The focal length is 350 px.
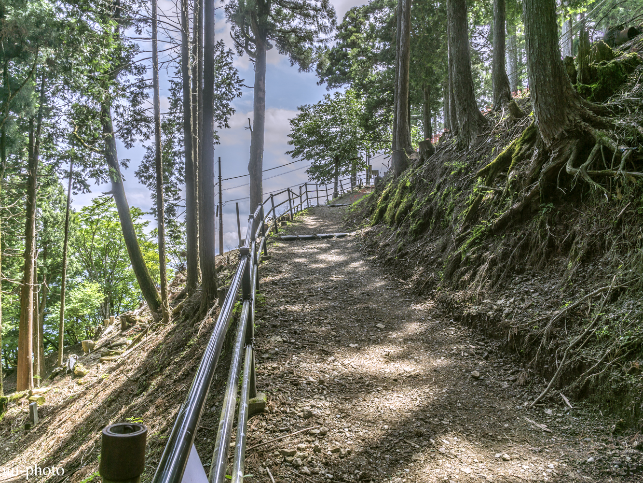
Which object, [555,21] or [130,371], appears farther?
[130,371]

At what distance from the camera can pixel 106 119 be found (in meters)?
9.46

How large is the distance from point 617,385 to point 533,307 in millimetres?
1083

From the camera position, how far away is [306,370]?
3406 mm

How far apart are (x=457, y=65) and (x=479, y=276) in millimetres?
4856

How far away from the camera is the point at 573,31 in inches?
555

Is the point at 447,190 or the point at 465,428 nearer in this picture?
the point at 465,428

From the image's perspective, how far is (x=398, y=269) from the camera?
21.0 ft

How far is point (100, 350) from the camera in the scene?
11.1 metres

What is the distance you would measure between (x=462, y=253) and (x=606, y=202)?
175cm

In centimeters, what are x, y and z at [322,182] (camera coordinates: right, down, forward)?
(6, -399, 2386)

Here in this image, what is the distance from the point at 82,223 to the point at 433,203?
22954 millimetres

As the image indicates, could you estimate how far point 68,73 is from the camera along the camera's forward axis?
795cm

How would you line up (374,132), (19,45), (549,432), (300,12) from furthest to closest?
(374,132) → (300,12) → (19,45) → (549,432)

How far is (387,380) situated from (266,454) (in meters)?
1.43

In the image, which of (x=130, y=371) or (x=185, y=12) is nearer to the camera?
(x=130, y=371)

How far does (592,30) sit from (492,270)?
526cm

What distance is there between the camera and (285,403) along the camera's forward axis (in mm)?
2851

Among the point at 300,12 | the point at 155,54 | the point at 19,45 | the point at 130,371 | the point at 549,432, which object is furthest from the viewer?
the point at 300,12

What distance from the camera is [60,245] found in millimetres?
16056

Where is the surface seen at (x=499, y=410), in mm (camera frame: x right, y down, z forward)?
(1449, 1374, 2872)

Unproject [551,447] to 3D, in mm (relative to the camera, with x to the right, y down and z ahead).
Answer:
(1567, 1402, 2414)

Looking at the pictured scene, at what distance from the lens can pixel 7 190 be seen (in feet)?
34.7
